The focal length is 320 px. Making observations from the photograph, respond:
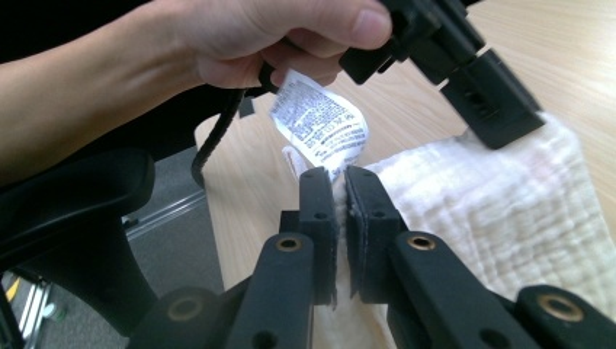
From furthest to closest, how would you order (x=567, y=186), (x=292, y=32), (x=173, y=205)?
1. (x=173, y=205)
2. (x=292, y=32)
3. (x=567, y=186)

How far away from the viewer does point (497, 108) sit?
0.13 meters

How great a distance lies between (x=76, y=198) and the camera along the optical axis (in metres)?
0.27

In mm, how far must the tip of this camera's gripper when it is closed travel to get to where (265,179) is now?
210

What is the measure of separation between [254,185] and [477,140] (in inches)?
8.42

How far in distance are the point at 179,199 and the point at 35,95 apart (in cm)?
125.5

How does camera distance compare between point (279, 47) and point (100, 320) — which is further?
point (100, 320)

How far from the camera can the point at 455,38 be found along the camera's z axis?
12.0cm

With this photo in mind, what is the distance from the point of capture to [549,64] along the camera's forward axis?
328mm

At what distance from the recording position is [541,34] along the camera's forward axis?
372mm

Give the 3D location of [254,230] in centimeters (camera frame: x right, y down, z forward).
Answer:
(-4.5, 4.9, 27.2)

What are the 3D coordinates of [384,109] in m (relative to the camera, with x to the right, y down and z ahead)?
(0.084, -0.070, 0.344)

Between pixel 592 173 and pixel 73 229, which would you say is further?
pixel 73 229

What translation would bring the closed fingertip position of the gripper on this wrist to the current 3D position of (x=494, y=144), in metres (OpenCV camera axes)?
(0.072, -0.019, 0.023)

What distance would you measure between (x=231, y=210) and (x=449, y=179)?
215 mm

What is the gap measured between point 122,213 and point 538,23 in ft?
1.69

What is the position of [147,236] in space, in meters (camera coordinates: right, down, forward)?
(-0.653, 0.254, 1.284)

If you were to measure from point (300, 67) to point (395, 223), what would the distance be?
12.7cm

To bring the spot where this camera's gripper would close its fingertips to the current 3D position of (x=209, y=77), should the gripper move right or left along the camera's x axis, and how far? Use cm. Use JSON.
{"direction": "left", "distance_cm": 6.9}

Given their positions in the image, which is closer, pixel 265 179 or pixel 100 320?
pixel 265 179

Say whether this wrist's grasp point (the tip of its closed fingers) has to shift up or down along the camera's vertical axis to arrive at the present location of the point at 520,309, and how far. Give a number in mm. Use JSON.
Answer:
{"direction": "down", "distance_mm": 17}

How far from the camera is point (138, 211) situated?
1406 mm

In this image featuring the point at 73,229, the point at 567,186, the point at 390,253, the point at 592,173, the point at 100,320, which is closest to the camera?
the point at 390,253

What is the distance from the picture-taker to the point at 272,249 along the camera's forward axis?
2.70 inches

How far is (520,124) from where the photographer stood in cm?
12.7

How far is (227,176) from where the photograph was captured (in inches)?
13.17

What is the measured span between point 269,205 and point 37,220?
19.1 centimetres
